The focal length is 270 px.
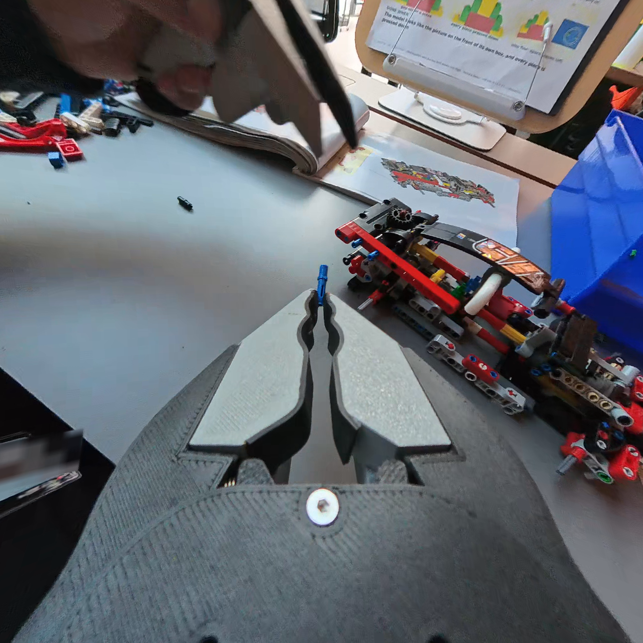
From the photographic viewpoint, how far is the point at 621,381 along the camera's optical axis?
17.1 centimetres

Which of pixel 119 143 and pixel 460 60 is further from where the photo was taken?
pixel 460 60

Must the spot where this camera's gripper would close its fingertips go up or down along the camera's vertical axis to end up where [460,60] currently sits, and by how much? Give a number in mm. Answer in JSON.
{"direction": "up", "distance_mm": 354}

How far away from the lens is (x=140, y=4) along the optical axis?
13.6 centimetres

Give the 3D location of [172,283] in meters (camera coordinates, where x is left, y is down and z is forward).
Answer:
(0.114, -0.029, 0.206)

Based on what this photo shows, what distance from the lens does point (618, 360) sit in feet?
0.646

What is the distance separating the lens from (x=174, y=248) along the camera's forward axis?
226mm

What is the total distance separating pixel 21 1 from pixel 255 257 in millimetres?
169

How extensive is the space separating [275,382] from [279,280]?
0.510ft

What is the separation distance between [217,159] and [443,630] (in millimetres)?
383

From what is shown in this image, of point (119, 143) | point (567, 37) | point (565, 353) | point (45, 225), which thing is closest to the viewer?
point (565, 353)

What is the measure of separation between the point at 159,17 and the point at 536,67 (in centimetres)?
46.9

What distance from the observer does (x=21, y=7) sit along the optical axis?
133mm

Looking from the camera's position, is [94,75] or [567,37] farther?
[567,37]

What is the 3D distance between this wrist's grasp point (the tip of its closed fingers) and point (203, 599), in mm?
127

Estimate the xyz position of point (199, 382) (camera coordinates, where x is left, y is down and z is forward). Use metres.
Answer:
(0.037, 0.018, 0.081)

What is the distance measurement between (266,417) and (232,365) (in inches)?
0.96

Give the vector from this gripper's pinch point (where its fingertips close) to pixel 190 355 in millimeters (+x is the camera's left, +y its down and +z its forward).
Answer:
(86, 37, 24)

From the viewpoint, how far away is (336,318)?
0.112 metres

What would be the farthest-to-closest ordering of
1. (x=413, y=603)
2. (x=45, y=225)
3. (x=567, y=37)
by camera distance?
(x=567, y=37) → (x=45, y=225) → (x=413, y=603)

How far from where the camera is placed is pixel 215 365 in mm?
87

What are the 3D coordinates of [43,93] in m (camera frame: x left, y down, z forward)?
(0.323, -0.264, 0.313)

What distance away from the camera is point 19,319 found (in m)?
0.171

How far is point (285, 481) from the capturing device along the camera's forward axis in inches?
5.73

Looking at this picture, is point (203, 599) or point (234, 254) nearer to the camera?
point (203, 599)

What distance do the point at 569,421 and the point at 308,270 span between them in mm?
216

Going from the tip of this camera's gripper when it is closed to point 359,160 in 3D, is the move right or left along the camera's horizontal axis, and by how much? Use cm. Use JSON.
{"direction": "right", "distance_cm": 4.9}
